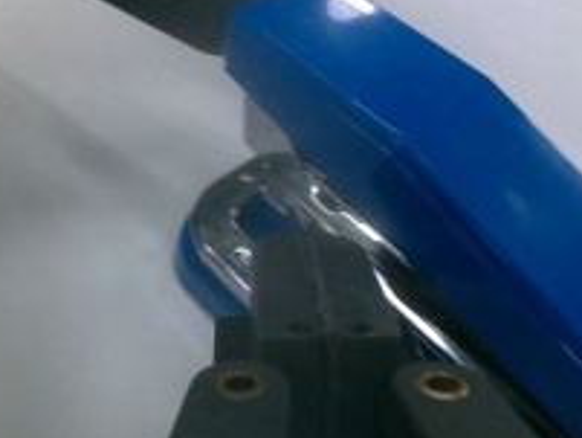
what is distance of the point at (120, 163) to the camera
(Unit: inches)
I'd estimate 6.6 in.
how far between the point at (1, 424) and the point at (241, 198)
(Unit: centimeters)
Looks like 6.8 cm.
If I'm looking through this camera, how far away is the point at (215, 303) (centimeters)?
The depth is 13.4 cm.
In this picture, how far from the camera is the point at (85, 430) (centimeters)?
Maybe 12.0 cm.
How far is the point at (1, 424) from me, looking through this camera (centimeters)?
Approximately 12.0 cm.
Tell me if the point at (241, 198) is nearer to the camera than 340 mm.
yes
